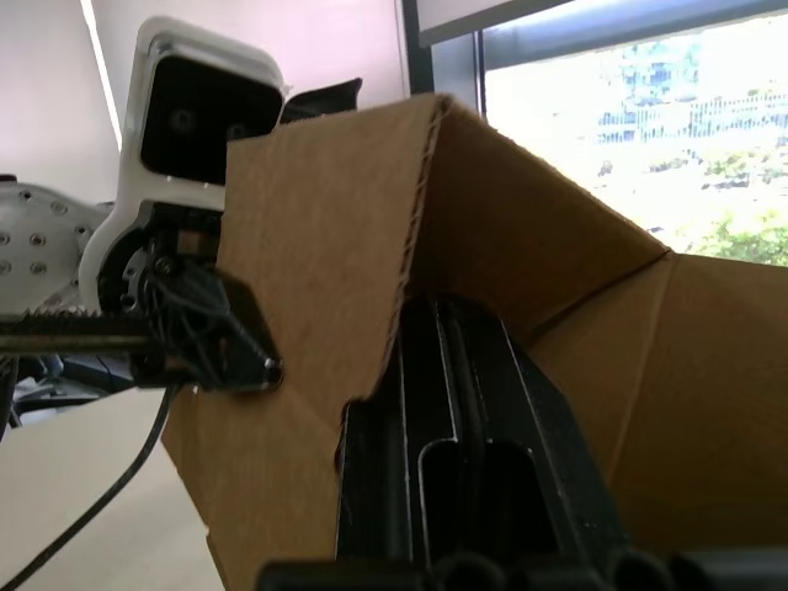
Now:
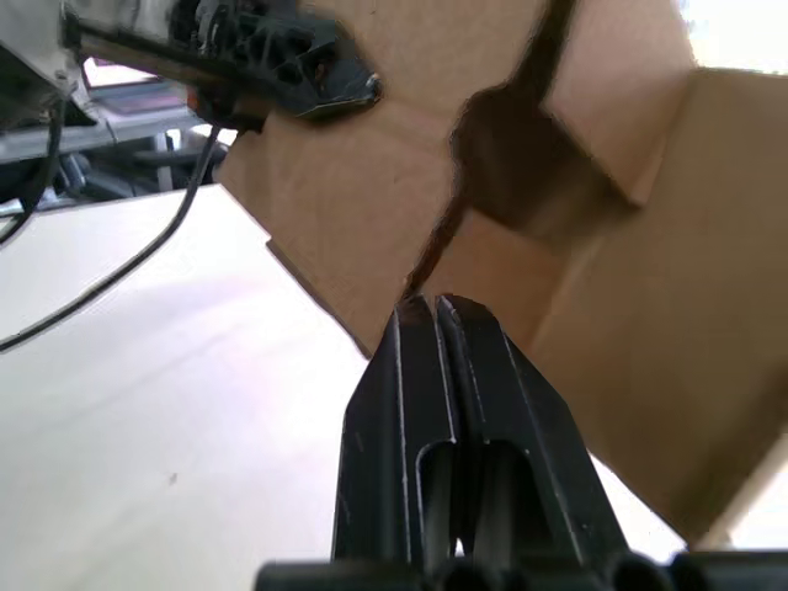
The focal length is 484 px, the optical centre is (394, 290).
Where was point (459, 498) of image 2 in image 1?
on the gripper
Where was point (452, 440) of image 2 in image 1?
on the gripper
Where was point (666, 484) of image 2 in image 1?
on the gripper
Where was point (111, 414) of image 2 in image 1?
out of view
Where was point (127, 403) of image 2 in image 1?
out of view
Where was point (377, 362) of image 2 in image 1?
on the gripper
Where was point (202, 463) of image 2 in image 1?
out of view
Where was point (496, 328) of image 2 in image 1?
on the gripper
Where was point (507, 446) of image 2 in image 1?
on the gripper
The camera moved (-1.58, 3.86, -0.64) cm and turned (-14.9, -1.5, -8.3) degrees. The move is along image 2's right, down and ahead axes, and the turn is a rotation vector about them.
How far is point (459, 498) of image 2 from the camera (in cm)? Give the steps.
Same point in image 1: it moves with the camera, so can't triangulate
Estimated depth ≈ 6.4 cm
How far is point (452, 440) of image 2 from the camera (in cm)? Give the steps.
Same point in image 1: it moves with the camera, so can't triangulate
Estimated depth ≈ 6.1 cm
